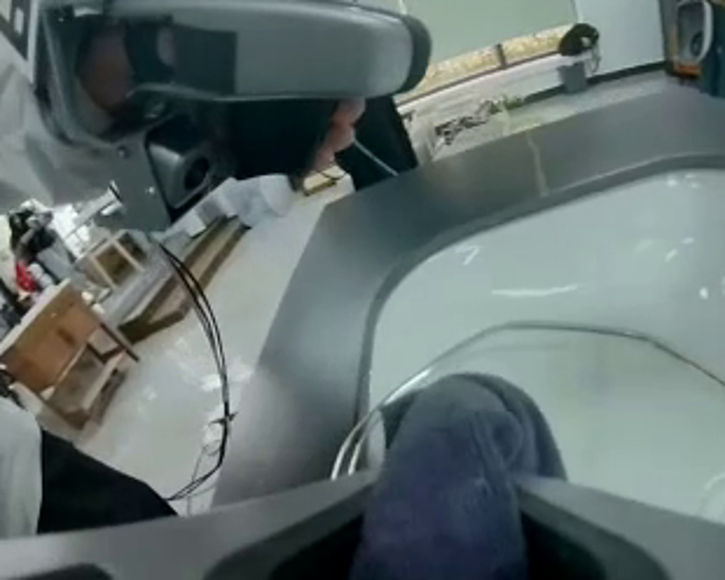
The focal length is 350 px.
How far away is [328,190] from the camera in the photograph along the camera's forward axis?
3377 mm

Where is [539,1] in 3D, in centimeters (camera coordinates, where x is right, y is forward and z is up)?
(154.8, 255.5, 284.6)

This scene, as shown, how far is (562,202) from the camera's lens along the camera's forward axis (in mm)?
236

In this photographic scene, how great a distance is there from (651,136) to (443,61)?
366.1cm

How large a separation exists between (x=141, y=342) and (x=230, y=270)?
892 millimetres

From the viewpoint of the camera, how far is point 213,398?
67.05 inches

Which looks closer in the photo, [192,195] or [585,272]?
[192,195]

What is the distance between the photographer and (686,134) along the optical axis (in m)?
0.214

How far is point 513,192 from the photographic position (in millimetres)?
260

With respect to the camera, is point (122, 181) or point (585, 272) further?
point (585, 272)

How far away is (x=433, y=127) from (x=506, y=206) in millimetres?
2844

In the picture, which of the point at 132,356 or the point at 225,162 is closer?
the point at 225,162

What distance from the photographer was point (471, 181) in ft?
1.010

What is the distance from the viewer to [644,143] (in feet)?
0.758

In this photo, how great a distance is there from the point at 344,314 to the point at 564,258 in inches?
6.67

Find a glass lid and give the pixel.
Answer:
[663, 429]

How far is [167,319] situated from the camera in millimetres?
2474

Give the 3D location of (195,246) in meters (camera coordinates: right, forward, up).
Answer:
(-1.556, 3.235, 0.396)
